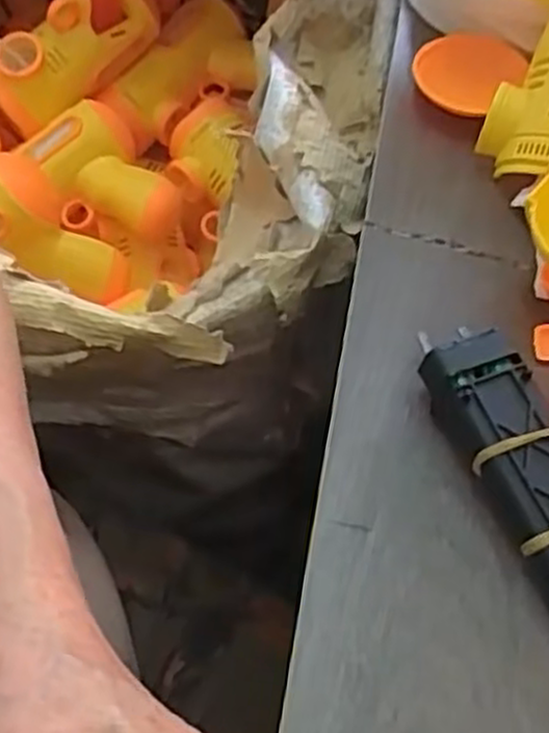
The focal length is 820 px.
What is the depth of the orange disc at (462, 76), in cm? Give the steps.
Edges: (411, 73), (526, 73)
Actual span ≈ 5.4 cm
Apparent span = 526 − 411 = 115 px
Distance = focal length × actual span ÷ apparent span = 820 × 5.4 ÷ 115 = 38.5 cm
